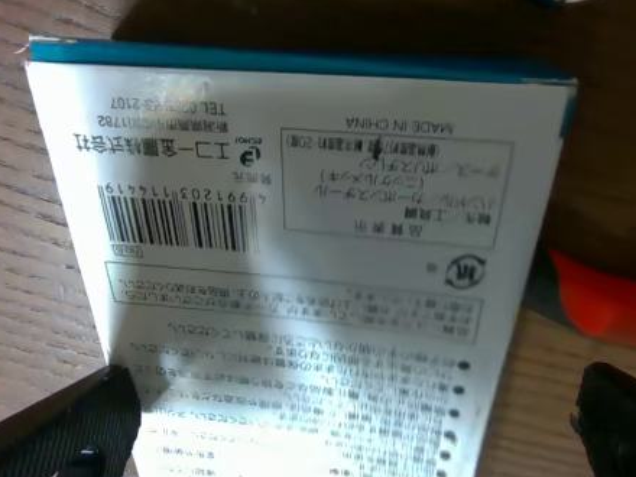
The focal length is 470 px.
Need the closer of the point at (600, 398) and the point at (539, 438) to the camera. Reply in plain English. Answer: Comparing the point at (600, 398) and the point at (539, 438), the smaller distance from the camera belongs to the point at (600, 398).
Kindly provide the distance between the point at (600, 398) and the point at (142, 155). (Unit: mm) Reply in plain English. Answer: From the point at (600, 398) to the point at (142, 155) it is 90 mm.
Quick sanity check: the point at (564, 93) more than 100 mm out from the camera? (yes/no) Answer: No.
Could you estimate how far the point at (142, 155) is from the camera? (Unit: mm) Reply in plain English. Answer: By my estimate, the point at (142, 155) is 72 mm from the camera.
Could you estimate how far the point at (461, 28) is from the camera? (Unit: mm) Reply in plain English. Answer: The camera sees the point at (461, 28) at a depth of 78 mm.
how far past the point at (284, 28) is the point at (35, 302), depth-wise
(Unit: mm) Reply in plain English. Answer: Behind the point at (284, 28), at a greater camera distance, sits the point at (35, 302), by 36 mm.
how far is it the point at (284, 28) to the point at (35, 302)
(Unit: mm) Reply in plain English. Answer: Taking depth into account, the point at (284, 28) and the point at (35, 302) are 89 mm apart.
